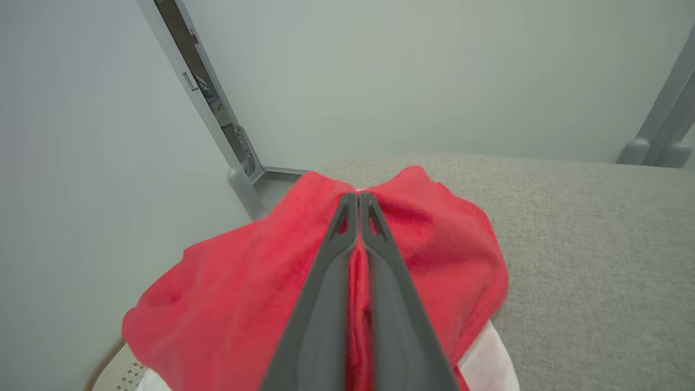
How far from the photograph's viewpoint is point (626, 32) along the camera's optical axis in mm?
375

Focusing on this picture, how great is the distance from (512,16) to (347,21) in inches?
11.34

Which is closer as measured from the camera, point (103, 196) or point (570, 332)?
point (570, 332)

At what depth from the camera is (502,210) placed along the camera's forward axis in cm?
25.3

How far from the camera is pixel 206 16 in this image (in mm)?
609

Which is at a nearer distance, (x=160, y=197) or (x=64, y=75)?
(x=64, y=75)

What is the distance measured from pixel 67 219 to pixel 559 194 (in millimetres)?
614

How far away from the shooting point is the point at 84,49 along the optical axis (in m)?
0.34

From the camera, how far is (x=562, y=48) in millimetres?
419

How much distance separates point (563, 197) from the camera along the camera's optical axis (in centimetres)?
25.2

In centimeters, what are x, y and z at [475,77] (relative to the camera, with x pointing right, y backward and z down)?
(24.4, -49.7, -20.9)

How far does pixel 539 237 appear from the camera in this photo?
8.71 inches

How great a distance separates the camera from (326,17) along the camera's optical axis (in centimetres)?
52.3

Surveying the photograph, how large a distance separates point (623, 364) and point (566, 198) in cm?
15.0

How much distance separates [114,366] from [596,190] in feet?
2.42

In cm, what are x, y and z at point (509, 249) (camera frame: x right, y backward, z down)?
(13.5, -21.8, 5.2)

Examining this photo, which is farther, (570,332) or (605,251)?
(605,251)

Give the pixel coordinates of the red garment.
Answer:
(435, 244)
